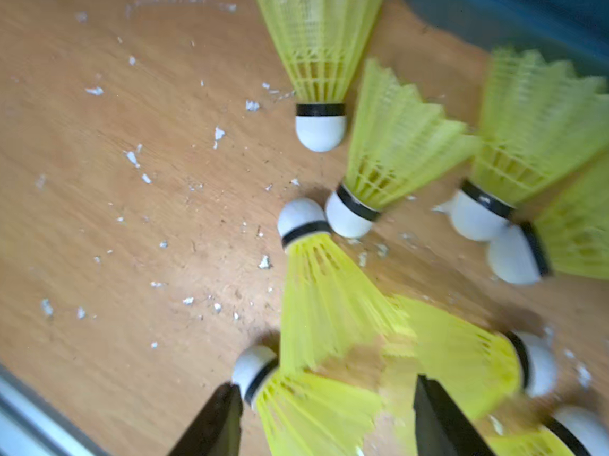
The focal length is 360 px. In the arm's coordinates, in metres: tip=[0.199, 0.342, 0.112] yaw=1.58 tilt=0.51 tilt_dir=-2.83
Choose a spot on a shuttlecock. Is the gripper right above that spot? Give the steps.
Shuttlecock: at (409, 145)
Going straight down, the gripper lands at: (340, 323)
Offset right in the picture ≈ 0.031 m
Offset up in the picture ≈ 0.077 m
Picture right, in the arm's axes = (cos(yaw), sin(yaw)) = (cos(1.58), sin(1.58)) = (-0.009, 1.000)
Picture up, in the arm's axes = (-sin(yaw), cos(yaw)) = (-1.000, -0.009)
Move = offset right × picture right + offset up × picture up = 0.031 × (-0.009, 1.000) + 0.077 × (-1.000, -0.009) = (-0.077, 0.030) m
Goal = tip + move = (0.199, 0.342) + (-0.077, 0.030) = (0.122, 0.372) m
Length of the move = √((-0.077)² + 0.030²) = 0.083 m
Lined up (within 0.02 m)? 0.083 ≥ 0.02, so no
